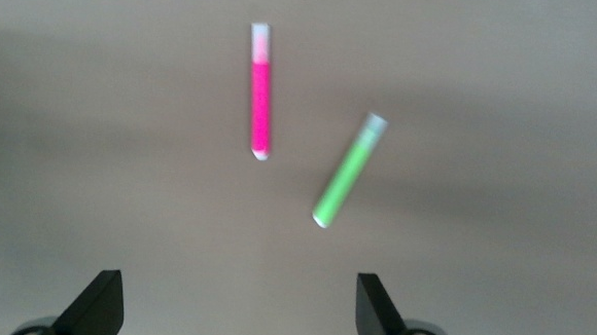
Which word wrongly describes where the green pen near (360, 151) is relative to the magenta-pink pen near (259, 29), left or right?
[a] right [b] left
[b] left
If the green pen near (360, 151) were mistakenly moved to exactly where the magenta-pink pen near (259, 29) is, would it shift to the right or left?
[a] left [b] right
[a] left
